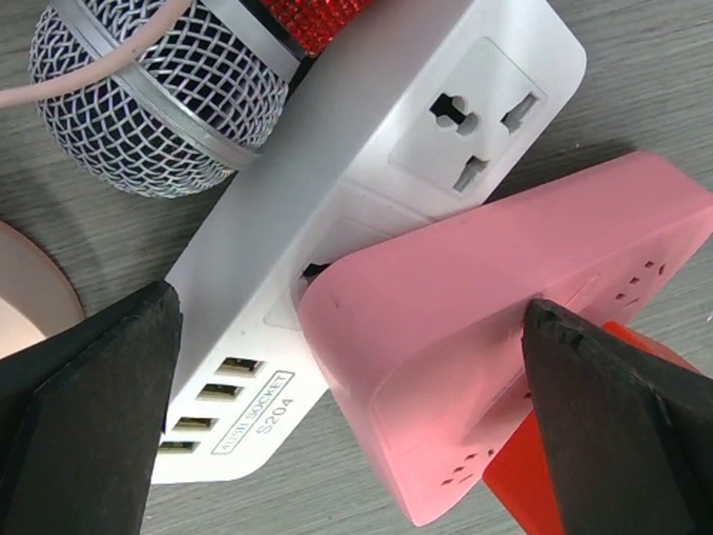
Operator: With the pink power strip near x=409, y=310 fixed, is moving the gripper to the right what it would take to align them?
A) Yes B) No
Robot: A)
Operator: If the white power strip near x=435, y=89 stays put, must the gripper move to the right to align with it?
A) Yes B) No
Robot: A)
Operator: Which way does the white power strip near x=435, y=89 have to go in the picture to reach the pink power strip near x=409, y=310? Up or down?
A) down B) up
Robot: A)
